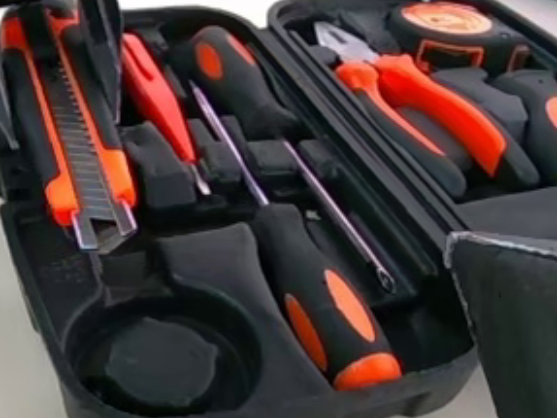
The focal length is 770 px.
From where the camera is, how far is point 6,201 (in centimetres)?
25.4

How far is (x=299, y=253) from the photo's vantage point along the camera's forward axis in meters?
0.262

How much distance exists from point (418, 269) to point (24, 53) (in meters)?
0.168

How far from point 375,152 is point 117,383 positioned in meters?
0.149

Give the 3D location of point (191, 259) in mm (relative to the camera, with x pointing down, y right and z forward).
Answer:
(16, -29, 253)

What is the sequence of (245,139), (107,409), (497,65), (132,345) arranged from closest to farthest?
(107,409)
(132,345)
(245,139)
(497,65)

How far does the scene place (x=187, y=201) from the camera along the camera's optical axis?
284 mm

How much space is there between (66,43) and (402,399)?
0.590ft

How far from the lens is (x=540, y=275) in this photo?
8.5cm

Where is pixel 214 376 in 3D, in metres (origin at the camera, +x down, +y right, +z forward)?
(0.049, -0.019, 0.224)

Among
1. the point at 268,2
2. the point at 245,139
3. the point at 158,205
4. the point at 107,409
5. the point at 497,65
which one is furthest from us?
the point at 268,2

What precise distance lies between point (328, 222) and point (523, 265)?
20.2 cm

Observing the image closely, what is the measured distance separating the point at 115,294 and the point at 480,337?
0.517 ft

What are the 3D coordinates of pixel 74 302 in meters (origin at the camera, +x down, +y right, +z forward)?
(0.028, -0.062, 0.228)

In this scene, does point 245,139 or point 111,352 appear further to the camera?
point 245,139

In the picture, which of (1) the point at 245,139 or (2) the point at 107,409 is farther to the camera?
(1) the point at 245,139

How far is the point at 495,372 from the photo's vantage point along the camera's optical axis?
96 mm

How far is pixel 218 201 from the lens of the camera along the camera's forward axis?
0.960 ft

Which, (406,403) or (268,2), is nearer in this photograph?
(406,403)

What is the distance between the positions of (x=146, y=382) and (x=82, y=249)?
0.049 metres

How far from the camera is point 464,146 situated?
0.342m

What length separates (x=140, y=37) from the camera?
1.212 feet

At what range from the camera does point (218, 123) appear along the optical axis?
324mm
